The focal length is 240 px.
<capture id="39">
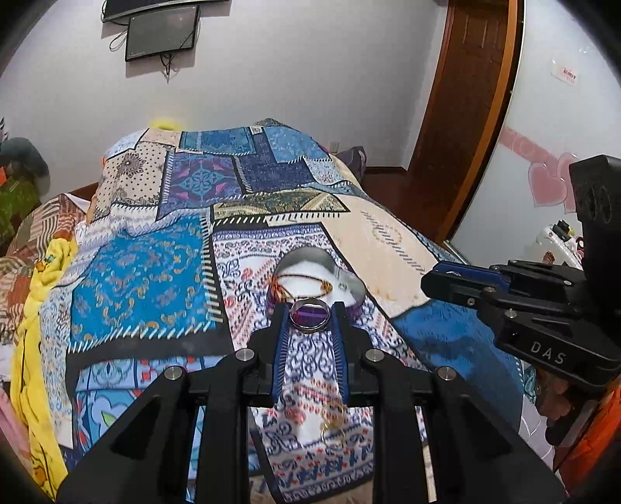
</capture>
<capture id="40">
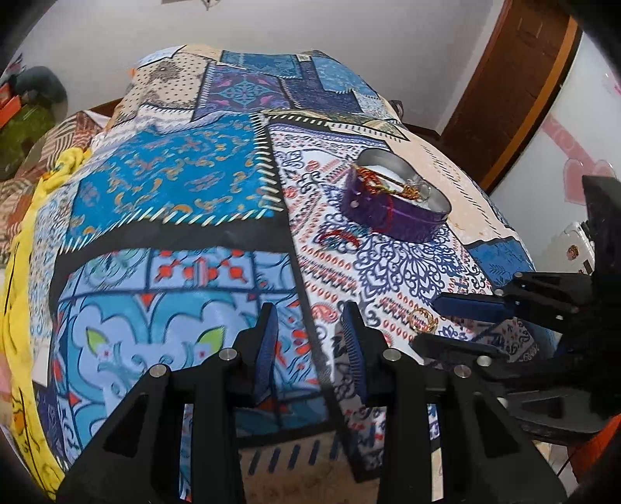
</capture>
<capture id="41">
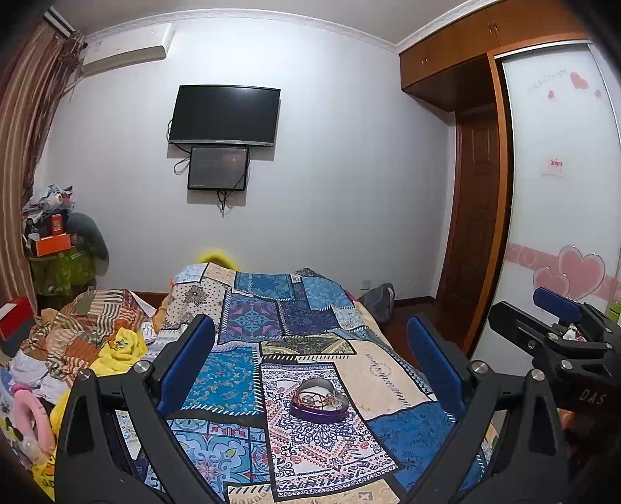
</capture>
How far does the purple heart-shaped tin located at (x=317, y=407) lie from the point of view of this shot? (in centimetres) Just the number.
33.9
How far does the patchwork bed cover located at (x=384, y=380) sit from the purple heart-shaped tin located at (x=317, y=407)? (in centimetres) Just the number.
19.9
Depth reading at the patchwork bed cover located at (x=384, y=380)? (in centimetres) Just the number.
46.1
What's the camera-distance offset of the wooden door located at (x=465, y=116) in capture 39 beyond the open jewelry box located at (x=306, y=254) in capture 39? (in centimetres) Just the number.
106.5
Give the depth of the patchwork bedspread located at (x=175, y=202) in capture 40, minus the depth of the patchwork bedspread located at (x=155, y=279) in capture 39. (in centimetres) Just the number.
-8.5
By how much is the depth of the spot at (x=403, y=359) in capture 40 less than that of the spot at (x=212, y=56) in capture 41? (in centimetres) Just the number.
114.7
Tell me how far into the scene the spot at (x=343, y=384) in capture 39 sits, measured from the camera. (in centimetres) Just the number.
7.2
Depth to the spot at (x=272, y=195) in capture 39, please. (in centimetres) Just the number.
48.5
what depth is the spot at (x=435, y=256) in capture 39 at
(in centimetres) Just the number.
37.0
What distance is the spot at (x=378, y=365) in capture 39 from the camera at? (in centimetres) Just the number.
7.2
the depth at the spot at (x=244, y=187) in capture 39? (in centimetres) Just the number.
53.2
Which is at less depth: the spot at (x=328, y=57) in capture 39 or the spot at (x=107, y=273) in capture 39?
spot at (x=107, y=273) in capture 39
